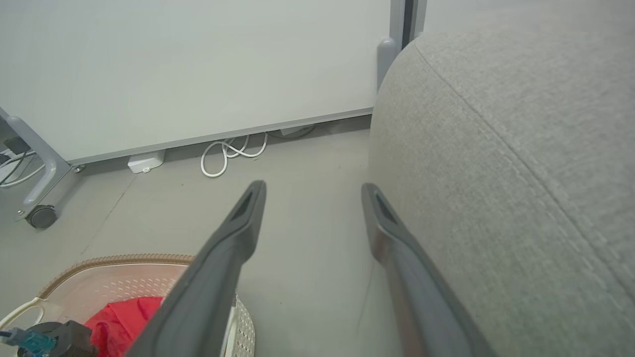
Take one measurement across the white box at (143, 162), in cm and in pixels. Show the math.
Actual size ~ 9.9 cm
Edge pixels: (128, 166), (163, 159)
Size in pixels = sqrt((163 - 128)**2 + (166 - 159)**2) = 36 px
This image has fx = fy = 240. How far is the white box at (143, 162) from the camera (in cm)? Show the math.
Depth = focal length * actual size / size in pixels = 240 * 9.9 / 36 = 66.0 cm
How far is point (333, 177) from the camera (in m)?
0.588
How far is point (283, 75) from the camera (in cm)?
55.8
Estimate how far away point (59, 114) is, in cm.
58.5
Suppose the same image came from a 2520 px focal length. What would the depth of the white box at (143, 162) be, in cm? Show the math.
Depth = focal length * actual size / size in pixels = 2520 * 9.9 / 36 = 693.0 cm
